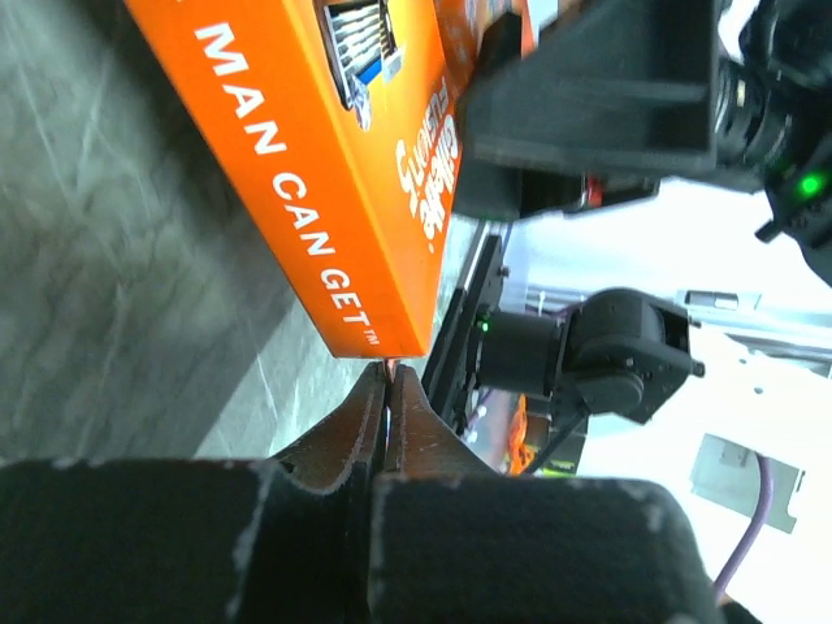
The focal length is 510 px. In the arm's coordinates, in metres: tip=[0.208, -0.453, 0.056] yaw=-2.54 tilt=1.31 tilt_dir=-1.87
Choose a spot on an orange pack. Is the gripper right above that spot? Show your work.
Orange pack: at (319, 100)
Where the gripper would land: (272, 359)
Gap right in the image ≈ -0.058 m (measured in the arm's xy plane; from this camera angle, the point appears right of the landing spot)
Gap up in the image ≈ 0.065 m
Image right, in the arm's axes = (cos(yaw), sin(yaw)) = (cos(-2.54), sin(-2.54)) = (-0.824, -0.566)
Image up, in the arm's axes = (-sin(yaw), cos(yaw)) = (0.566, -0.824)
Move = gap right × image right + gap up × image up = -0.058 × (-0.824, -0.566) + 0.065 × (0.566, -0.824) = (0.085, -0.021) m
New position = tip + move = (0.208, -0.453) + (0.085, -0.021) = (0.293, -0.474) m
Length of the move = √(0.085² + (-0.021)²) = 0.088 m
Lined up (within 0.02 m)? 0.088 ≥ 0.02, so no
